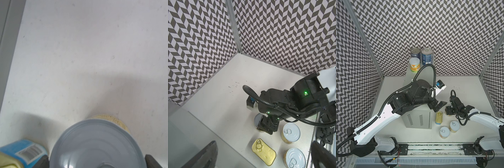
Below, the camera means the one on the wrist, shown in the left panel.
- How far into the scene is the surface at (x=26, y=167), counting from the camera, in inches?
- 4.4 inches
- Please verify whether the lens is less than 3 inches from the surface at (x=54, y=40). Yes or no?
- No
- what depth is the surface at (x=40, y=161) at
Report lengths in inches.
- 3.2 inches
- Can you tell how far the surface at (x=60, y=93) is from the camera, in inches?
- 6.4 inches
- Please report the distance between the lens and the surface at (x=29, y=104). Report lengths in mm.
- 171 millimeters
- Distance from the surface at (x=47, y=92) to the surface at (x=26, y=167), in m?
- 0.085 meters
